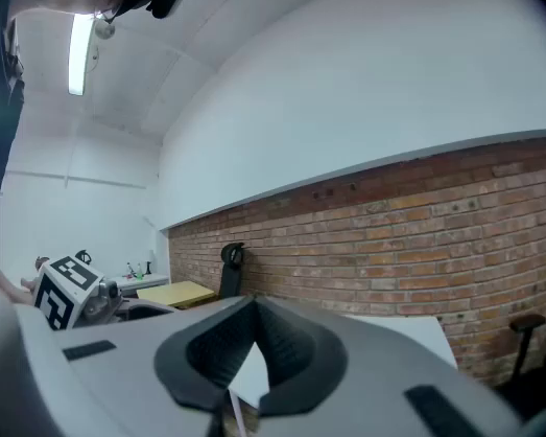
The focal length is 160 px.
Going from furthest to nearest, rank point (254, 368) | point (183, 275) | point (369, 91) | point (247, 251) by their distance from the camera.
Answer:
point (183, 275) → point (247, 251) → point (369, 91) → point (254, 368)

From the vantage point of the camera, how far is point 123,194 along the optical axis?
1637 mm

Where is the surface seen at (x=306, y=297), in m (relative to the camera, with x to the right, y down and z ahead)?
(0.184, 0.427, 0.796)

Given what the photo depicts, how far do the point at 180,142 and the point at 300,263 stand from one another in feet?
6.224

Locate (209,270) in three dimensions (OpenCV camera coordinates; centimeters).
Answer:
(-57.2, 46.7, 131.9)

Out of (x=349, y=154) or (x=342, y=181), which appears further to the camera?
(x=342, y=181)

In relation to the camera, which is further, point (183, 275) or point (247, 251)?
point (183, 275)

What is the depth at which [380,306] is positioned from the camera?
581mm

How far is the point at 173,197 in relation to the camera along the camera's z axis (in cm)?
158.7

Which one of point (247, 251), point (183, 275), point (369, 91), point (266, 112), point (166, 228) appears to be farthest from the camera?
point (166, 228)

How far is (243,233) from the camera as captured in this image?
1.099 m

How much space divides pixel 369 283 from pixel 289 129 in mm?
842

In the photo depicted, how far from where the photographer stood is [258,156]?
2.872 ft

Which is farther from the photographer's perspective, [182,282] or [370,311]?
[182,282]

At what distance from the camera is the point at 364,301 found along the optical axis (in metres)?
0.626

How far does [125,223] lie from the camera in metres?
1.611

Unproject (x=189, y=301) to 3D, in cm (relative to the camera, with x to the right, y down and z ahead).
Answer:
(-61.9, 62.1, 100.6)

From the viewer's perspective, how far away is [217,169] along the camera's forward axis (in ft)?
3.626

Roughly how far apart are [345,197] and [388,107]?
1.442 ft

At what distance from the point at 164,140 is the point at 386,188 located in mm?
2911

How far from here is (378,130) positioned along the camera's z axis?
52.2 centimetres

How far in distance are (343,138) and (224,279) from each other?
1044 mm

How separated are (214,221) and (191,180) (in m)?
0.456
